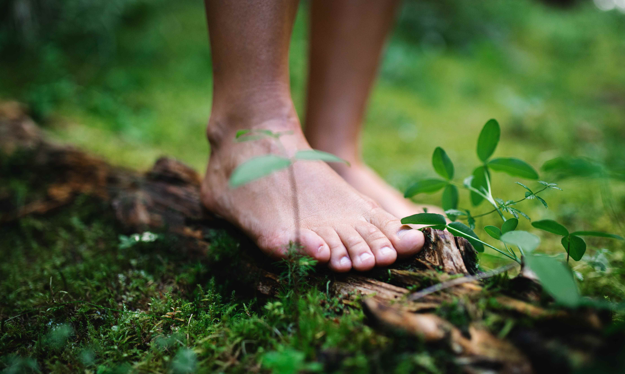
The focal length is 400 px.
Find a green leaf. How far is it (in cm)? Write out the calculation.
Position in the image: (257, 169)
Edge pixels: (230, 179), (287, 158)
Apparent size = sqrt((287 - 230)^2 + (179 - 158)^2) = 61 px
Real size ≈ 4.3 cm
Distance = focal length * real size / apparent size = 400 * 4.3 / 61 = 28.2 cm
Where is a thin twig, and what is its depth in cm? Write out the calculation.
Position in the image: (459, 282)
Edge pixels: (407, 297), (517, 263)
Apparent size = sqrt((517 - 407)^2 + (297 - 263)^2) = 115 px
Real size ≈ 10.0 cm
Distance = focal length * real size / apparent size = 400 * 10.0 / 115 = 34.8 cm
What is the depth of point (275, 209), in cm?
48.3
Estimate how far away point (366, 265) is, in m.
0.41
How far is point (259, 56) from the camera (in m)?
0.50
